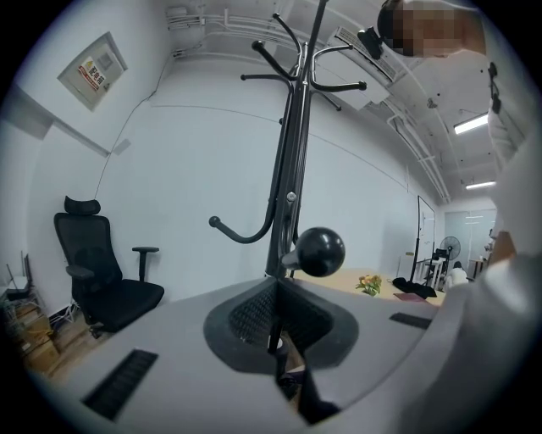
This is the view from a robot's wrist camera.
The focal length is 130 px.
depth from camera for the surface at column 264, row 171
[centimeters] 109.8
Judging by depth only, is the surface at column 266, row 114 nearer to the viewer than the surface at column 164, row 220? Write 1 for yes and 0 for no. 0
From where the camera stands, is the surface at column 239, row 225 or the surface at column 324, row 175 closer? surface at column 239, row 225
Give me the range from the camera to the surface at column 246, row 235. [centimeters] 103.5
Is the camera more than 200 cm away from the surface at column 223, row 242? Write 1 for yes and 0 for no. 0
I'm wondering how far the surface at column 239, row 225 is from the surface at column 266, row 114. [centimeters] 115.2
